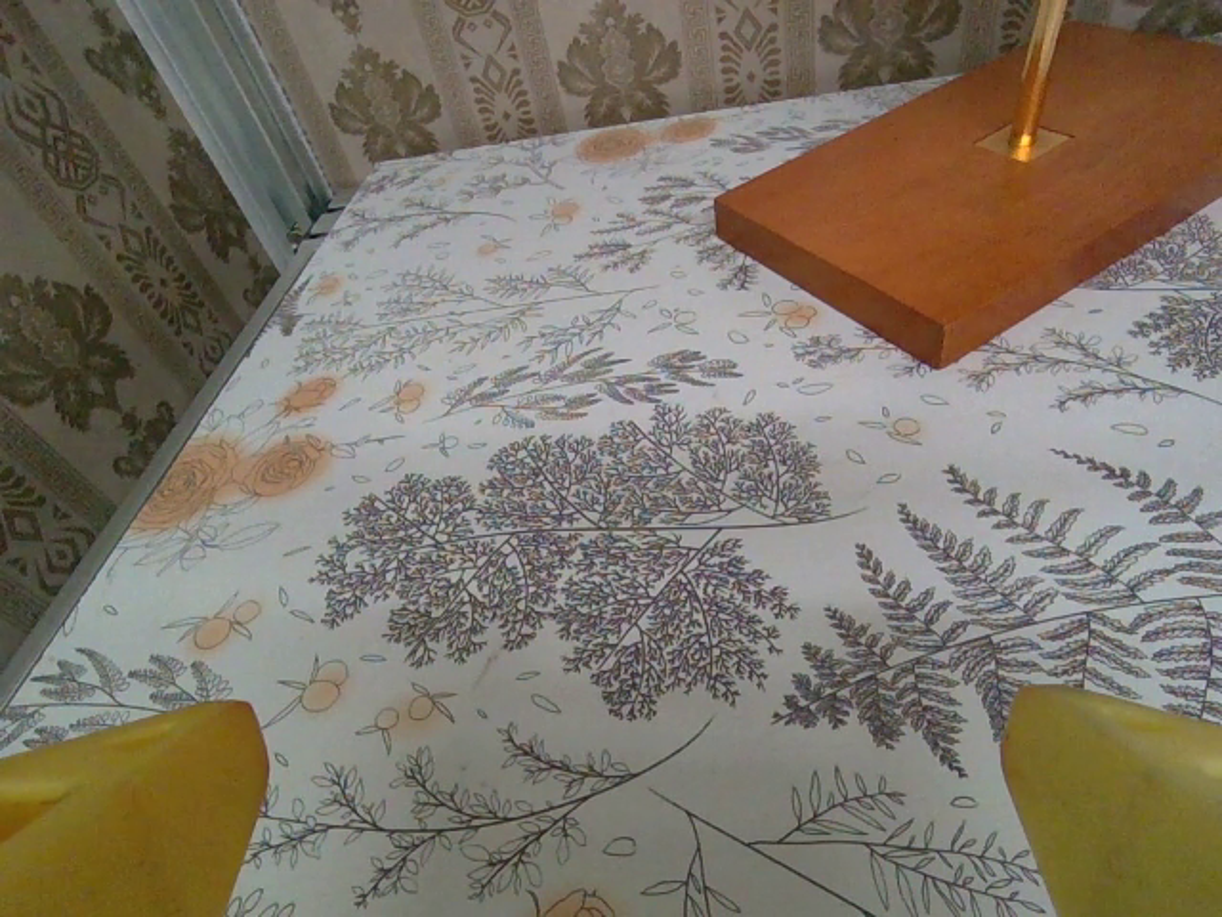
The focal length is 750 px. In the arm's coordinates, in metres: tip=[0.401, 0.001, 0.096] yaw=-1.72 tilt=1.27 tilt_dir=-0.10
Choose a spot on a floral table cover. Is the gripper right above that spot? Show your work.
Floral table cover: at (621, 593)
Going straight down, the gripper lands at: (703, 913)
Error right in the picture ≈ -0.015 m
Error up in the picture ≈ 0.078 m
Picture right, in the arm's axes = (cos(yaw), sin(yaw)) = (cos(-1.72), sin(-1.72)) = (-0.149, -0.989)
Picture up, in the arm's axes = (-sin(yaw), cos(yaw)) = (0.989, -0.149)
Move = error right * picture right + error up * picture up = -0.015 * (-0.149, -0.989) + 0.078 * (0.989, -0.149) = (0.079, 0.003) m
New position = tip + move = (0.401, 0.001) + (0.079, 0.003) = (0.480, 0.004) m
Distance to move = sqrt(0.079^2 + 0.003^2) = 0.079 m
Lined up (within 0.02 m)? 0.079 >= 0.02, so no
